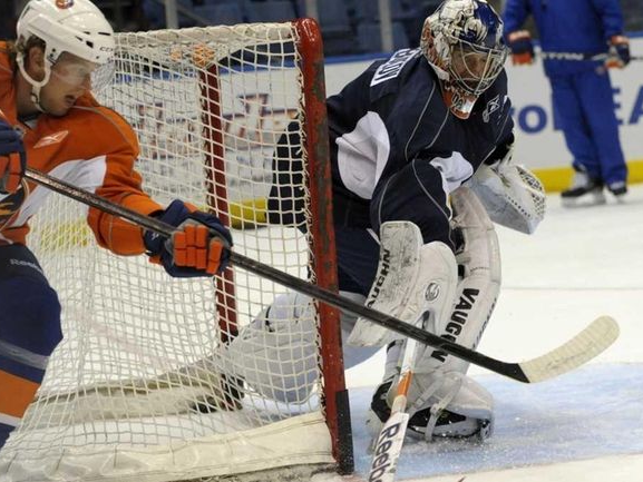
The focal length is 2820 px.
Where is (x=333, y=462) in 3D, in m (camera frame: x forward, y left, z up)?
(5.02, -0.02, -0.39)

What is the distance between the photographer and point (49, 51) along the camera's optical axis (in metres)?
4.37

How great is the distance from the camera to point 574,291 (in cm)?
867

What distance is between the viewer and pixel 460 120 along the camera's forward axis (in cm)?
532

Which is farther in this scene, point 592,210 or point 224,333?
point 592,210

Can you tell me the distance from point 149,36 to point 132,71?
383 mm

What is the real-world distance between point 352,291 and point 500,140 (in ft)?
1.43

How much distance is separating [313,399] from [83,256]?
628 mm

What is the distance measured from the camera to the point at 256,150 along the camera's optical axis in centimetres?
629

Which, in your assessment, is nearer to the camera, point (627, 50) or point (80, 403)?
point (80, 403)

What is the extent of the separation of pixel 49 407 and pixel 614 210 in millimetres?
7179

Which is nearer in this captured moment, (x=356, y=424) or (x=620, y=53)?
(x=356, y=424)

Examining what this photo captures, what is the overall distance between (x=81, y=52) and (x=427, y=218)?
0.90 metres

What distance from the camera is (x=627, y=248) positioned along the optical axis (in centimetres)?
1026

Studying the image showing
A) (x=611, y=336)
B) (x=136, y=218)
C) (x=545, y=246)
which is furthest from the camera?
(x=545, y=246)

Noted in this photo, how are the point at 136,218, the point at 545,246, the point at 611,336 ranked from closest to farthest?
the point at 136,218, the point at 611,336, the point at 545,246

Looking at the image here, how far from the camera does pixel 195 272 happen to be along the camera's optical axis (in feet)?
14.3

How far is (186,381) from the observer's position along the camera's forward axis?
5964 millimetres

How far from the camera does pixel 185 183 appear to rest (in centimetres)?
584

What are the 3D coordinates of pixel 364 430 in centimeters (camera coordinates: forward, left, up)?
(569, -9, -38)

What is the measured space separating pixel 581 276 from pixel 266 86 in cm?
314

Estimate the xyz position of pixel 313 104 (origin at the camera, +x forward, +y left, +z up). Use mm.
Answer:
(4903, 14, 238)

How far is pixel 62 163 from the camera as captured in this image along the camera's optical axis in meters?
4.66
